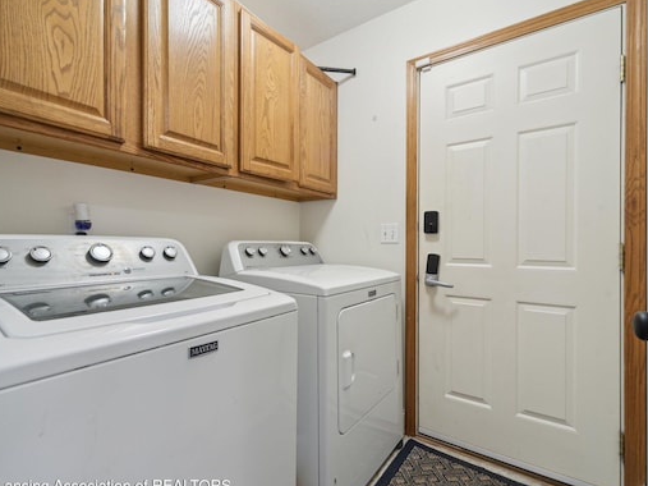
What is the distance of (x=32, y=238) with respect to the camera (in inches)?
38.0

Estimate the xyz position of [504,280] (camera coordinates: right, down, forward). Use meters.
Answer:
(0.91, 0.19, 1.63)

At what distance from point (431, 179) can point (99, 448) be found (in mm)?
1798

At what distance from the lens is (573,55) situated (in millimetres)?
1468

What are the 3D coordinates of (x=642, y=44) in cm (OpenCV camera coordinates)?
(130, -82, 132)

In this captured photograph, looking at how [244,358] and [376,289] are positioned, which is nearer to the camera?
[244,358]

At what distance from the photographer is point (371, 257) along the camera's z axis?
2036 millimetres

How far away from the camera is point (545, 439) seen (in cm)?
154

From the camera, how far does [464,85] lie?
1728 millimetres

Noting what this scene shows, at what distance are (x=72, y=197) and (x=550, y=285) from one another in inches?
85.4

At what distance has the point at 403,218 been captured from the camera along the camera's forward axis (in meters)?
1.92

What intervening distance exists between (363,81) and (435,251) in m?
1.22

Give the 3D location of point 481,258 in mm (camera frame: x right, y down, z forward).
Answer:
(829, 83, 1689)

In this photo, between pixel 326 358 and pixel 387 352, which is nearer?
pixel 326 358

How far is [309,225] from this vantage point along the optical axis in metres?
2.33

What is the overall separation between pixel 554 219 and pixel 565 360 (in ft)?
2.14

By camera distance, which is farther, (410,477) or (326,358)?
(410,477)

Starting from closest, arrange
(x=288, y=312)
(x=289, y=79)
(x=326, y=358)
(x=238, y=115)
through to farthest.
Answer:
(x=288, y=312) → (x=326, y=358) → (x=238, y=115) → (x=289, y=79)

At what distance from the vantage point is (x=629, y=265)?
1360 millimetres

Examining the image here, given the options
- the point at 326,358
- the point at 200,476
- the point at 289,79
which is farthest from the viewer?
the point at 289,79

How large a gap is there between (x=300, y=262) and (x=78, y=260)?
1192 mm

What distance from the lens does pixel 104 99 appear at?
1006 millimetres

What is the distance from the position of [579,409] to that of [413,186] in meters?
1.32
